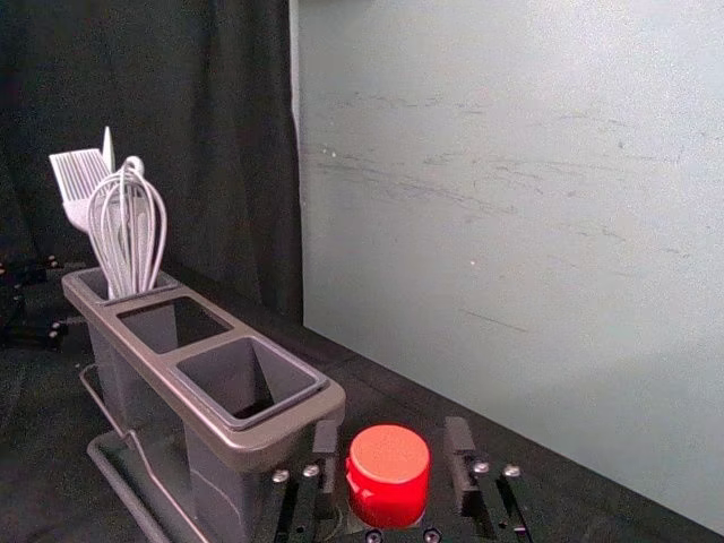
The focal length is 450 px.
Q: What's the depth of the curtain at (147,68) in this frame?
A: roughly 76.9 cm
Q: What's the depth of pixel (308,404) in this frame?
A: roughly 19.6 cm
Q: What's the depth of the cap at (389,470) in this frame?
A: roughly 15.2 cm
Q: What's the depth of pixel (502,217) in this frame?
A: roughly 68.6 cm
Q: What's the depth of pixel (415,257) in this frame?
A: roughly 81.2 cm
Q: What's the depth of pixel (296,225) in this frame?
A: roughly 95.7 cm
